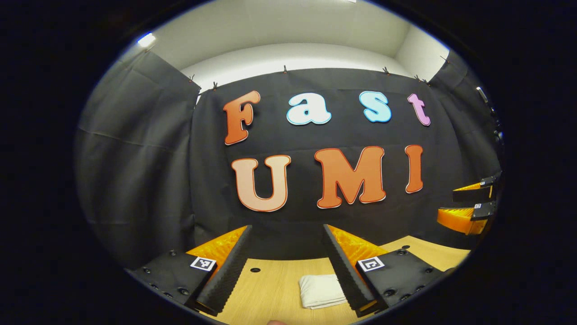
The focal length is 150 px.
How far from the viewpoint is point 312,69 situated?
76.9 centimetres

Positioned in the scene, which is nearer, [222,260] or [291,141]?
[222,260]

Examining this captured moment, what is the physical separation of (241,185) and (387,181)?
31.91 inches

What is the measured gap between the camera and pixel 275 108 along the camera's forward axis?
30.42 inches

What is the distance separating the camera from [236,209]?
2.415 feet

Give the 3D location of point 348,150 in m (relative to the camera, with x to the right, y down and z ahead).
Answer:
(0.312, -0.089, 0.698)

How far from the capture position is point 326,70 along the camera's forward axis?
2.470 feet

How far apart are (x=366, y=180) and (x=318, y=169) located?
267 mm

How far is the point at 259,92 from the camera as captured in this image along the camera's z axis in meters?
0.800

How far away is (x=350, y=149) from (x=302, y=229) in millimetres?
543

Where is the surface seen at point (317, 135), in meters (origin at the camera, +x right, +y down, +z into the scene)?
(0.152, -0.180, 0.727)

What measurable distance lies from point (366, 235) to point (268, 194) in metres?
0.624

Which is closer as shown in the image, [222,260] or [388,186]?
[222,260]

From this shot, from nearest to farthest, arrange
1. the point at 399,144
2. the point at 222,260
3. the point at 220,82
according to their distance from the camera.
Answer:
1. the point at 222,260
2. the point at 399,144
3. the point at 220,82

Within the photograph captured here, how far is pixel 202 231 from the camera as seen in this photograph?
2.244 feet

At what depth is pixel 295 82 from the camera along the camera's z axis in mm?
782

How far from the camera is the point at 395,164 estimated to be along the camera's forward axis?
2.202 feet
